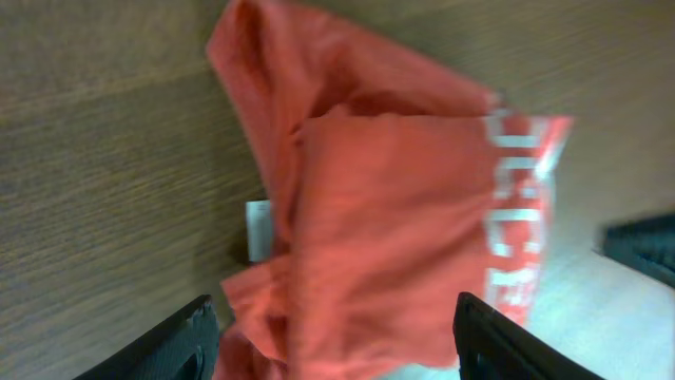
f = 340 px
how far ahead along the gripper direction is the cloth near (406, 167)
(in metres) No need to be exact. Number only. 0.10
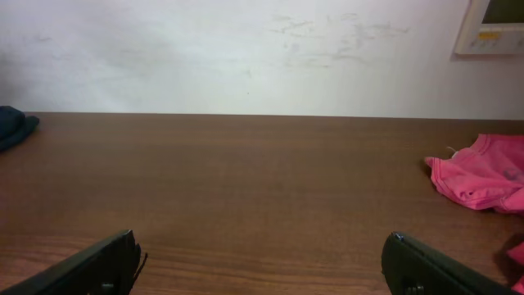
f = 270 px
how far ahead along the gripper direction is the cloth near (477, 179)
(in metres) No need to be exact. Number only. 0.23
